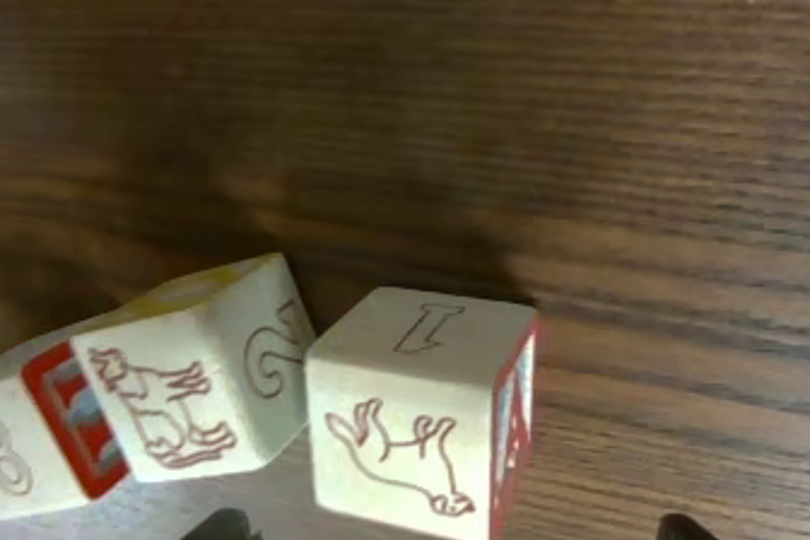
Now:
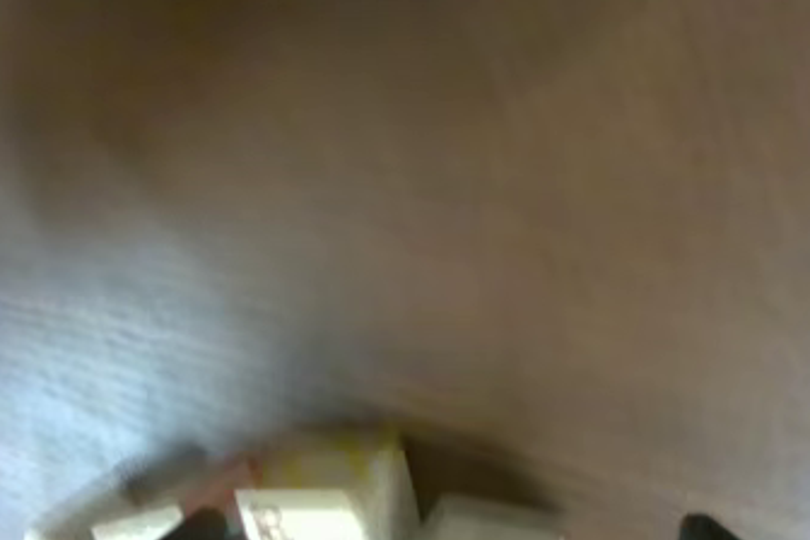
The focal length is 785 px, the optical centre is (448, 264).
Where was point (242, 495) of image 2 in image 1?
[78, 340]
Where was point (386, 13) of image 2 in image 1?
out of view
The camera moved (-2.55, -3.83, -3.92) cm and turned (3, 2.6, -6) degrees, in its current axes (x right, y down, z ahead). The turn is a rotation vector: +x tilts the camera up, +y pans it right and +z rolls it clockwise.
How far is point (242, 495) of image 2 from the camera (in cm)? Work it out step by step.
Same point in image 1: (78, 340)
Lens distortion: small
Corrected for the turn = (78, 340) rotated by (-3, -2.6, 6) degrees = (23, 342)
Shift in x = 23 - 242 = -219 px
Pixels from centre = 23 - 448 = -425 px
Depth = (focal length * move right - pixels from centre * move ahead) / shift = (785 * (-2.55) - (-425) * (-3.92)) / (-219) = (-2001.75 - 1666) / (-219) = -3667.75 / (-219) = 16.7 cm
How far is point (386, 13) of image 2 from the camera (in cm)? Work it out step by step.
Same point in image 1: out of view, so can't triangulate
Depth ≈ 16.7 cm
